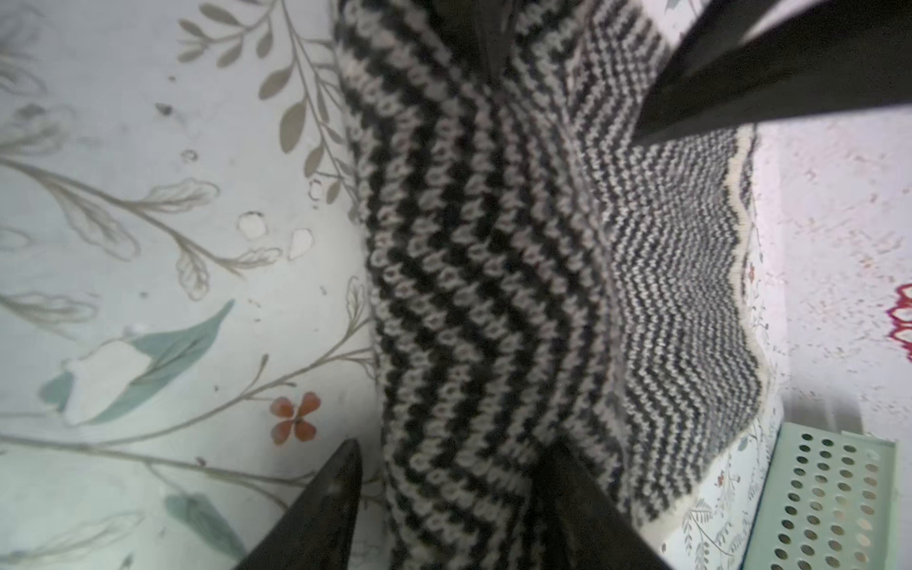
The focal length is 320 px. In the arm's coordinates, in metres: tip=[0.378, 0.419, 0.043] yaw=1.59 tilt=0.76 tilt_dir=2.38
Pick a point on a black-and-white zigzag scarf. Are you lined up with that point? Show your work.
Black-and-white zigzag scarf: pixel (555, 244)
Where the gripper would land if lowered vertically: (454, 462)
Offset right in the image ~ 0.024 m
Offset up in the image ~ 0.061 m
Image right, in the arm's axes = (cos(yaw), sin(yaw)) = (cos(1.59), sin(1.59)) = (-0.019, 1.000)
Image up, in the arm's axes = (-sin(yaw), cos(yaw)) = (-1.000, -0.019)
Move = offset right * image right + offset up * image up = 0.024 * (-0.019, 1.000) + 0.061 * (-1.000, -0.019) = (-0.061, 0.023) m
New position = tip + move = (0.378, 0.419) + (-0.061, 0.023) = (0.317, 0.442) m
Distance to move = sqrt((-0.061)**2 + 0.023**2) = 0.065 m
Lined up (within 0.02 m)? 0.065 >= 0.02, so no
